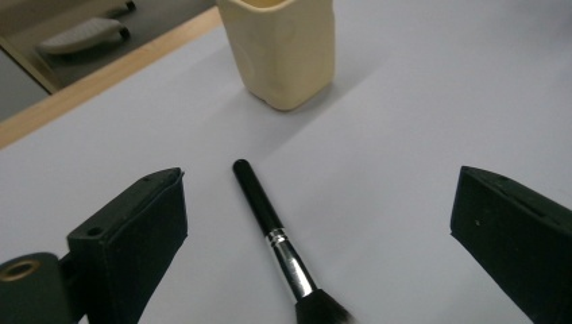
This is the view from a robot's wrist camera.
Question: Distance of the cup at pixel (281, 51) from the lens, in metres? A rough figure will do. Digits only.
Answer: 0.24

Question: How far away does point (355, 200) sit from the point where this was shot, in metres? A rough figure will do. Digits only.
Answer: 0.24

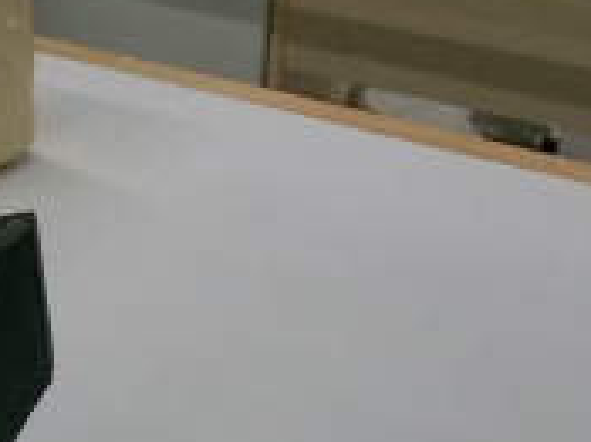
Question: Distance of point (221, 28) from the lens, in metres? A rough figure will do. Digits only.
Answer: 1.60

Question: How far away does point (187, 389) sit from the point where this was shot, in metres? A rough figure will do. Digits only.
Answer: 0.23

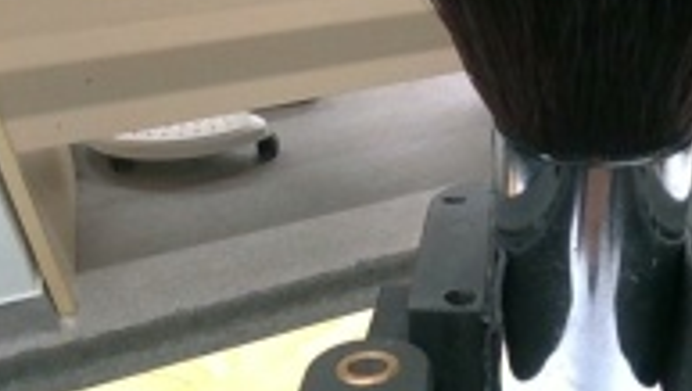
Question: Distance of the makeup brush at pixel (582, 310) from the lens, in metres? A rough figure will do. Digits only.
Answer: 0.08

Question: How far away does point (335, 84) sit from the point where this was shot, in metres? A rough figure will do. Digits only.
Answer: 1.46

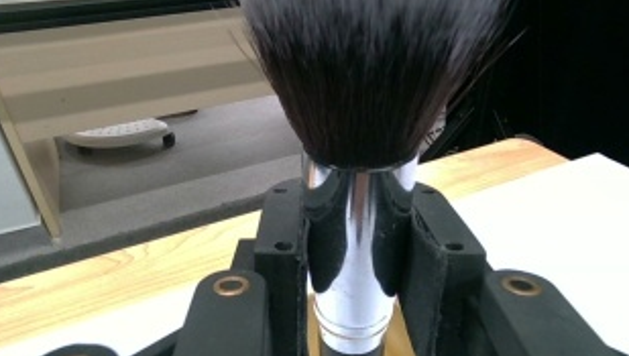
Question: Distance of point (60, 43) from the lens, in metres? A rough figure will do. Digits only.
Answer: 1.14

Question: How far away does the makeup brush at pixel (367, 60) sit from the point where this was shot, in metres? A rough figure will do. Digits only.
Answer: 0.07

